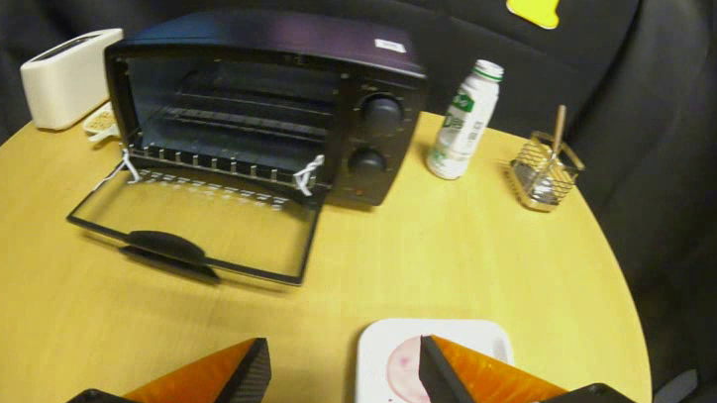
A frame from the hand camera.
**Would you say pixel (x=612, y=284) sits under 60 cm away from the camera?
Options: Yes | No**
Yes

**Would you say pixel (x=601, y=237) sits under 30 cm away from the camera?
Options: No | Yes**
No

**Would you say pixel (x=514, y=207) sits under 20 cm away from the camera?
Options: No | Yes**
No

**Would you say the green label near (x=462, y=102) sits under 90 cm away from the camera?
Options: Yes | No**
Yes

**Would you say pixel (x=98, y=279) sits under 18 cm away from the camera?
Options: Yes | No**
No

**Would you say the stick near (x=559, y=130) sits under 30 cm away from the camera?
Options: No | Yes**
No

